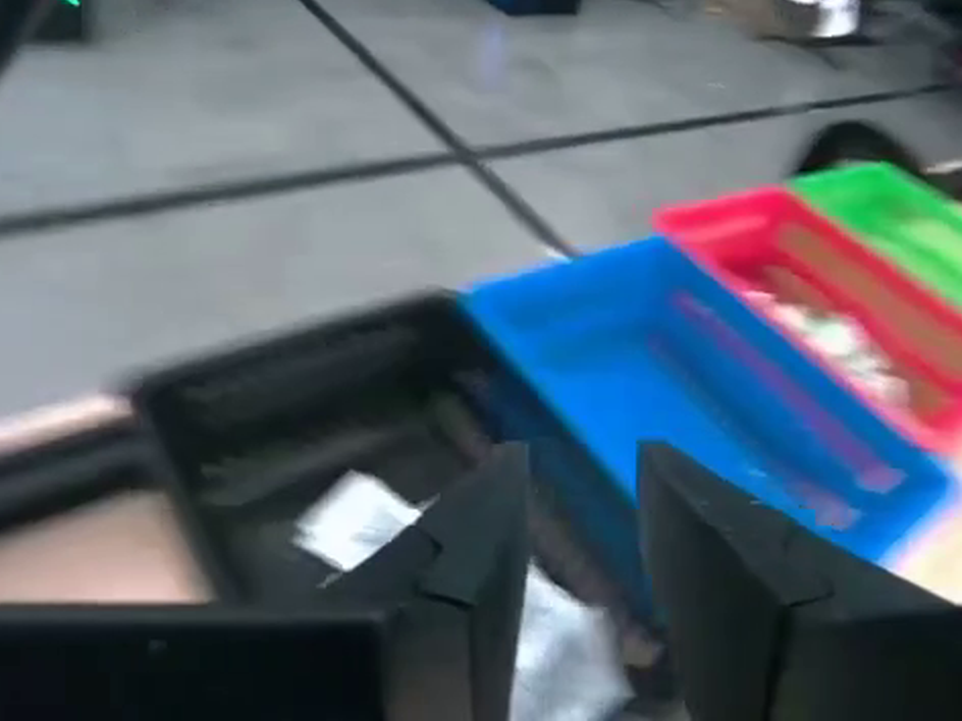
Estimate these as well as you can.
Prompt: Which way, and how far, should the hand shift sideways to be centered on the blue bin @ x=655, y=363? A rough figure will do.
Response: 5cm right

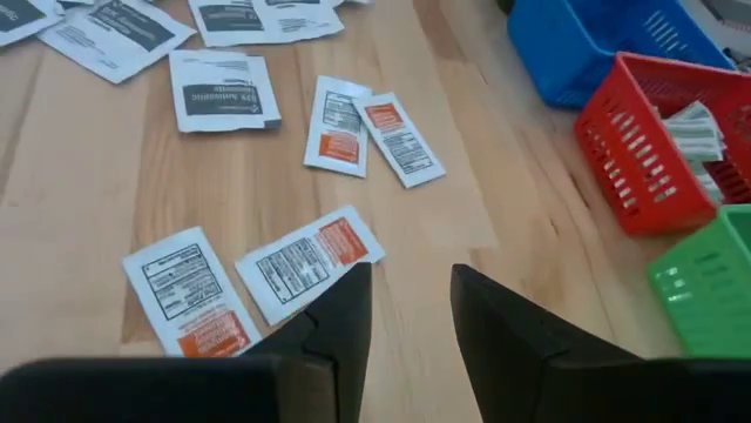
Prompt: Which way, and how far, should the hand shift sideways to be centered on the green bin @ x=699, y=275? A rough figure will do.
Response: 16cm right

